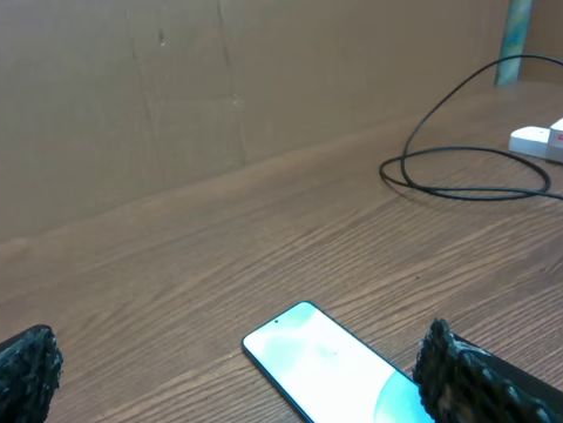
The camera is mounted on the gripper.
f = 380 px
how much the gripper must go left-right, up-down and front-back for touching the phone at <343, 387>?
2.7 in right / 6.1 in down / 4.5 in forward
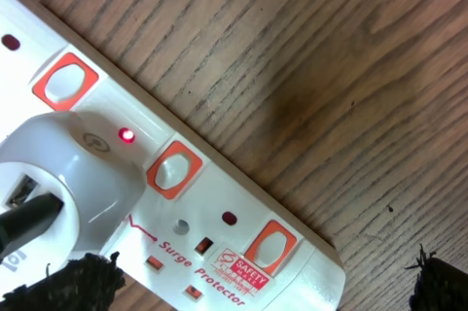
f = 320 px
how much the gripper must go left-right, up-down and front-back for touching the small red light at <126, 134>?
2.3 in left / 1.0 in up / 2.0 in forward
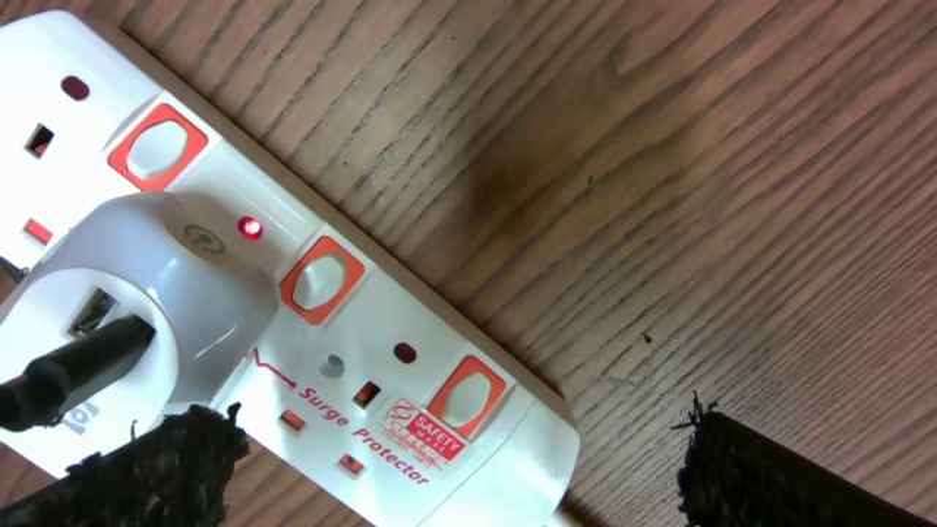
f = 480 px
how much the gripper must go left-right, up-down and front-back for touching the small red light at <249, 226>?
2.3 in left / 1.0 in up / 2.0 in forward
